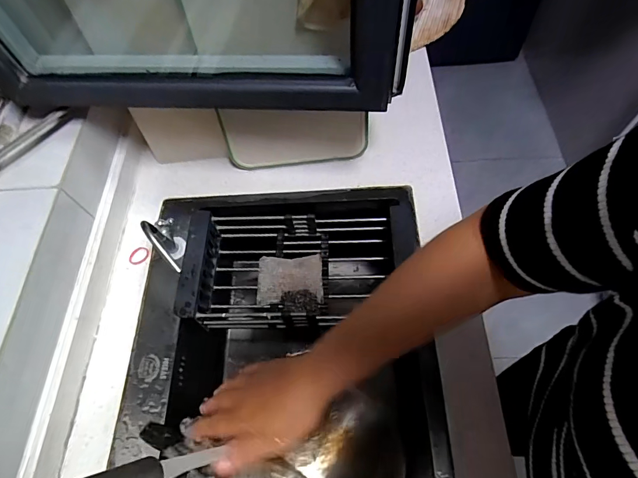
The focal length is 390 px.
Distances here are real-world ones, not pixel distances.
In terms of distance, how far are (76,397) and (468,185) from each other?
55.79 inches

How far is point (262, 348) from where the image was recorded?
0.807 metres

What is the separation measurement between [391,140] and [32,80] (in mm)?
557

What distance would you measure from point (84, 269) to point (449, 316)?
0.534 m

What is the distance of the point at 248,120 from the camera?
2.123 feet

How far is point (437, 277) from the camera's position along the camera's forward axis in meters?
0.357

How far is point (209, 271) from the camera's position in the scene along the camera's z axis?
26.92 inches

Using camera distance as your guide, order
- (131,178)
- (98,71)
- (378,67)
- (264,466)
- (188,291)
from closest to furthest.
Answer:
(264,466), (378,67), (98,71), (188,291), (131,178)

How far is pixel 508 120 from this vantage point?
155.6 centimetres

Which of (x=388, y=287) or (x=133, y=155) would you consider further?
(x=133, y=155)

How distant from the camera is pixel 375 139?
73.8 cm

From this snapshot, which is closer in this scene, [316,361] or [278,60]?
[316,361]

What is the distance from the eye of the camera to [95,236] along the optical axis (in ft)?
2.044

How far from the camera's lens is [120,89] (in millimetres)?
531

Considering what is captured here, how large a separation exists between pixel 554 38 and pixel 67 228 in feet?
5.675

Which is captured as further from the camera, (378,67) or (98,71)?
(98,71)

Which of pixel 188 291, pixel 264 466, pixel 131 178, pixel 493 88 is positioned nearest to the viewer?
pixel 264 466

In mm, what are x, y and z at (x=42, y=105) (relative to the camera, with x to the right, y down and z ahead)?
(-401, -194, 572)

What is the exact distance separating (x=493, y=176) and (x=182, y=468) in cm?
155.6

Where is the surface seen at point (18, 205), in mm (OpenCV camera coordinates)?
(-426, -47, 559)

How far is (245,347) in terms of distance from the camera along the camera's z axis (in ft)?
2.627

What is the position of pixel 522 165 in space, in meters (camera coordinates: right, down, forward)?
(0.809, -0.294, 1.571)

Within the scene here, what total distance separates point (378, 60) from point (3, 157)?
54.4 centimetres
